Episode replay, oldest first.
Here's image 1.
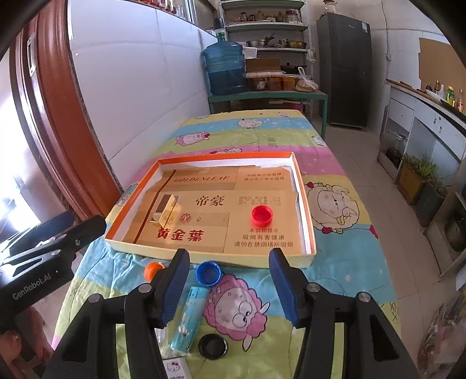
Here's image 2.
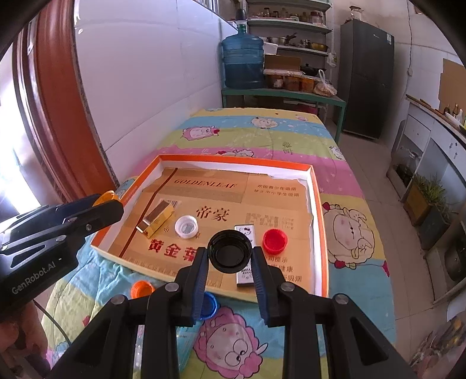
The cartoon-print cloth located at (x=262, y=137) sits 0.46 meters from the camera.
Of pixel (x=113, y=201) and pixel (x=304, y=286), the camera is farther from pixel (x=304, y=286).
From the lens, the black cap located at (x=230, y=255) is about 0.12 meters away.
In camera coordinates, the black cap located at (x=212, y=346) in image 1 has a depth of 0.13 meters.
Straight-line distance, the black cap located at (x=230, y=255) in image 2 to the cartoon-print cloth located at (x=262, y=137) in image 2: 0.40 meters.
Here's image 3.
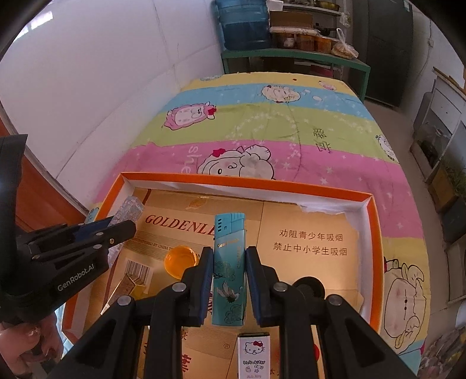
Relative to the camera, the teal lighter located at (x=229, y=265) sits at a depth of 0.11 meters.
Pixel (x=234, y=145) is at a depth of 0.26 meters.
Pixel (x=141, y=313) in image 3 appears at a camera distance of 0.06 meters.
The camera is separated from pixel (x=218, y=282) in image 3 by 0.11 meters.
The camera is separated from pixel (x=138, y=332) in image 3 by 0.05 meters.
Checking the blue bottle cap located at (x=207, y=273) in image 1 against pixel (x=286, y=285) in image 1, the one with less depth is pixel (x=286, y=285) in image 1.
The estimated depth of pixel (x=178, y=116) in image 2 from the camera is 0.60 meters.
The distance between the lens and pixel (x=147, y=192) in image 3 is 0.22 meters.
